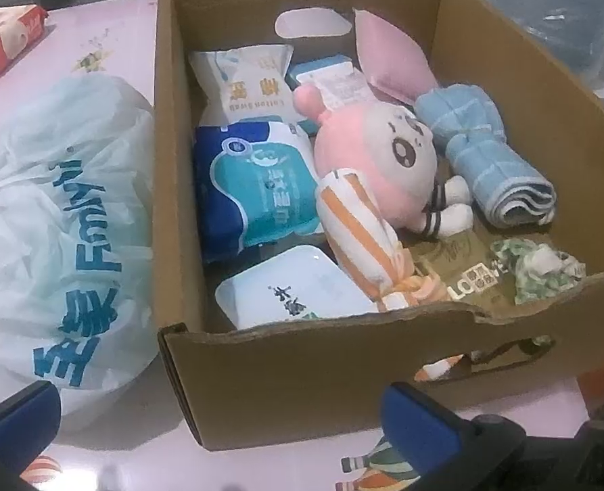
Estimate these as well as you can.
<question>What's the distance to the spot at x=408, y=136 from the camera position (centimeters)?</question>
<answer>27.6 cm</answer>
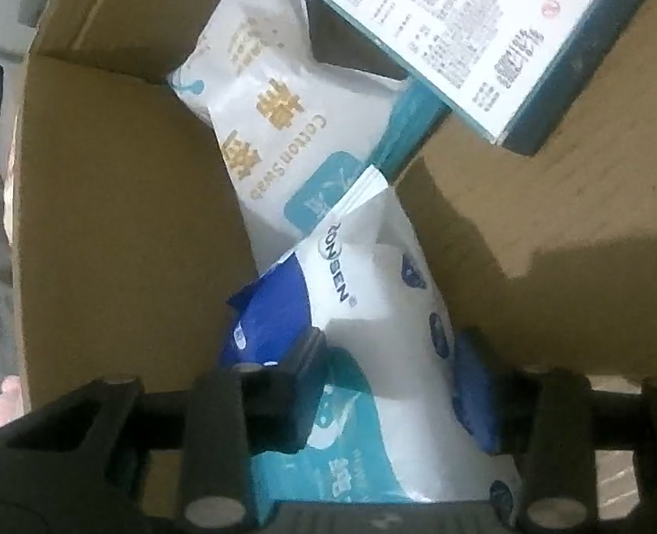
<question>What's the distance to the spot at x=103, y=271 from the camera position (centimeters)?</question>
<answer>21.0 cm</answer>
